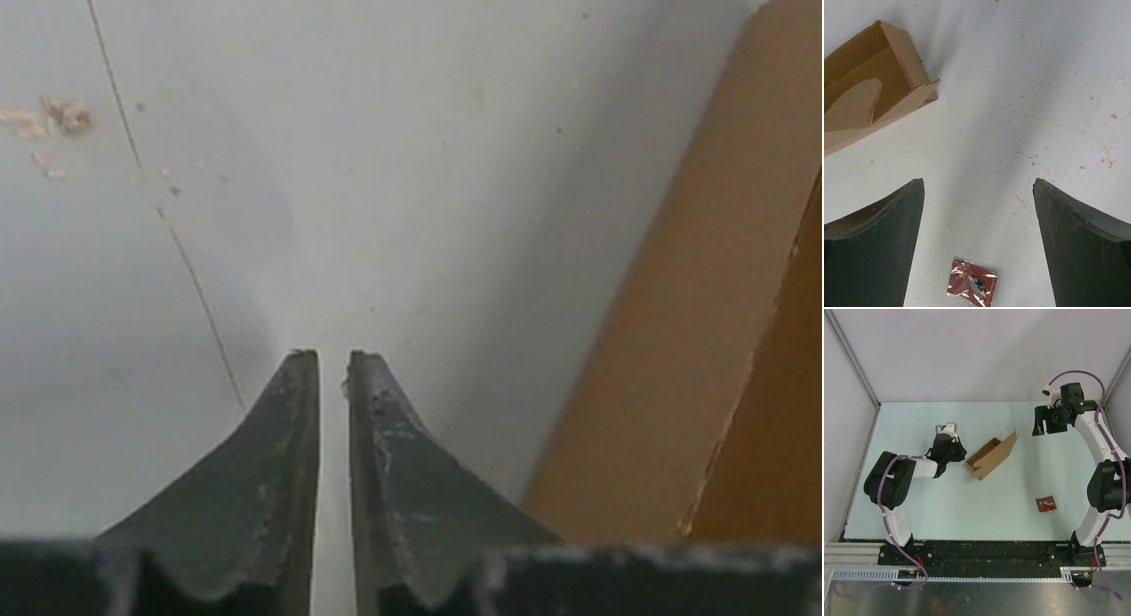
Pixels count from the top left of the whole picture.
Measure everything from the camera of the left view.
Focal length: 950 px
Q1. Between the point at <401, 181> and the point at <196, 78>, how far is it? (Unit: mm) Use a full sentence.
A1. The vector from the point at <196, 78> to the point at <401, 181> has a length of 44 mm.

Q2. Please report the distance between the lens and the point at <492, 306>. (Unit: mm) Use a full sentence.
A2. Seen from the camera, the point at <492, 306> lies at a depth of 191 mm.

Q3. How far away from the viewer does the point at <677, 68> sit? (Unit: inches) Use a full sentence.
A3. In this image, the depth of the point at <677, 68> is roughly 8.5 in.

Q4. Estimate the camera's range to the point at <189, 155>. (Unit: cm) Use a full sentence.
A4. In camera coordinates, the point at <189, 155> has a depth of 16.8 cm.

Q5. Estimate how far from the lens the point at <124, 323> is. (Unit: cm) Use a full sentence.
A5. The z-distance from the camera to the point at <124, 323> is 16.0 cm.

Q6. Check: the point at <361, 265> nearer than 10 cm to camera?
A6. no

